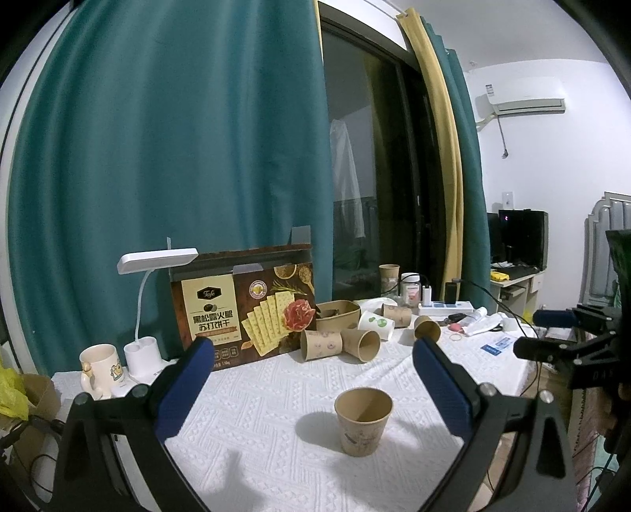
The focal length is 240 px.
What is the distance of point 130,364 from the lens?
38.7 cm

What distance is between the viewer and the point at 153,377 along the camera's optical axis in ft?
1.331

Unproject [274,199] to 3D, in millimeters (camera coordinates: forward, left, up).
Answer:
(639, 105, 189)

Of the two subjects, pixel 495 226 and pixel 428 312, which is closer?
pixel 428 312

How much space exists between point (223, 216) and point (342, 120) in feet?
4.556

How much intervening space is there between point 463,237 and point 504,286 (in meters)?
0.418

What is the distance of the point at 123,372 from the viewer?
374 mm

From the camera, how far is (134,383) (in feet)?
1.202

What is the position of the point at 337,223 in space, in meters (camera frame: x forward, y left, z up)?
(1.626, -0.167, 0.303)

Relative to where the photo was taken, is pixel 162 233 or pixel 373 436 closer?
pixel 373 436

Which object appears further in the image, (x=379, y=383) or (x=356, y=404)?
(x=379, y=383)

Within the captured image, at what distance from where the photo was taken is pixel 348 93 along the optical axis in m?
1.239

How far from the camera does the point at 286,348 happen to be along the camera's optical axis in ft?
1.873

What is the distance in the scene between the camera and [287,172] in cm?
62.1

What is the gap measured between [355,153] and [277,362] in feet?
4.774

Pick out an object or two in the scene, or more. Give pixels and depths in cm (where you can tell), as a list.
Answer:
- white tablecloth [256,425]: 32.2 cm
- brown paper cup [364,420]

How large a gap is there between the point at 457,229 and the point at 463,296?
360mm

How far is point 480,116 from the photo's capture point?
154.8cm
